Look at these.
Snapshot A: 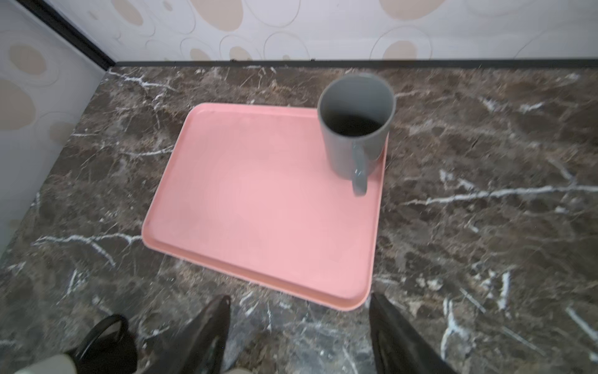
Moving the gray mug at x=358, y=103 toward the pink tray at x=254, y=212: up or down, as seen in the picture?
down
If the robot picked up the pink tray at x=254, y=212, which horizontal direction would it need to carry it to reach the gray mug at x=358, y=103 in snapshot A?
right
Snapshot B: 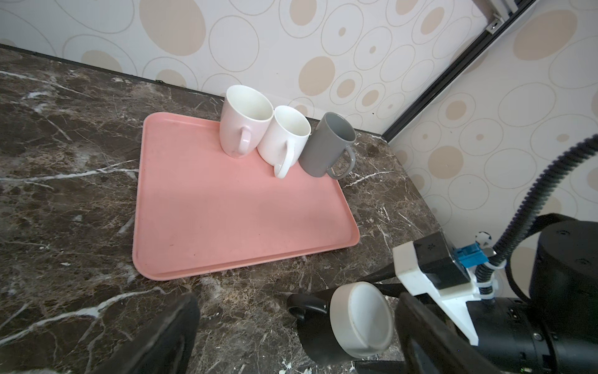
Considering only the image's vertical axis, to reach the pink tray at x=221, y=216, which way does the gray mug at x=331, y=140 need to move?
down
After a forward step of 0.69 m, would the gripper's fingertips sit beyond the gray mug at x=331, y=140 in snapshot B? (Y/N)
Y
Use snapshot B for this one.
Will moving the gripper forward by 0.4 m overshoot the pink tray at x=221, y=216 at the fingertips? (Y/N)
Y
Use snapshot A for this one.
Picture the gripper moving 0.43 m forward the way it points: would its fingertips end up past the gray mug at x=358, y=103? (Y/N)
Y
